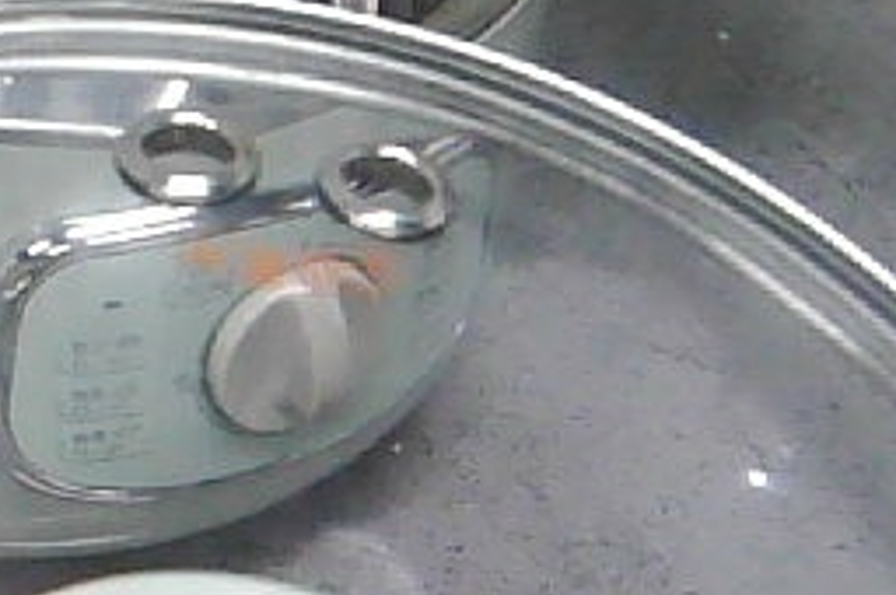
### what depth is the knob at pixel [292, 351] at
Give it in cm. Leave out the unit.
34

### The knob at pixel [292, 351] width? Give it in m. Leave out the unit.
0.04

